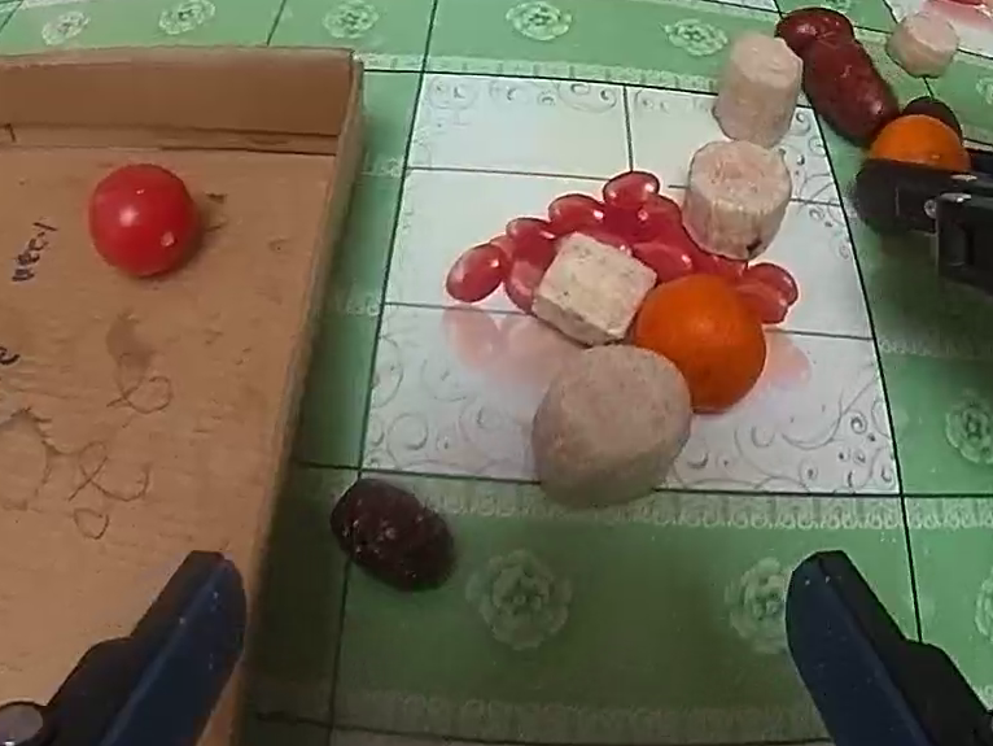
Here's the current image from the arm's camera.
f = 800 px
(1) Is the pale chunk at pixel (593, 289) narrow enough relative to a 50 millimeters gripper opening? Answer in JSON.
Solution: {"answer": true}
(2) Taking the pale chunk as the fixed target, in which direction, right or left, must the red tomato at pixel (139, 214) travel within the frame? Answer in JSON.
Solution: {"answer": "right"}
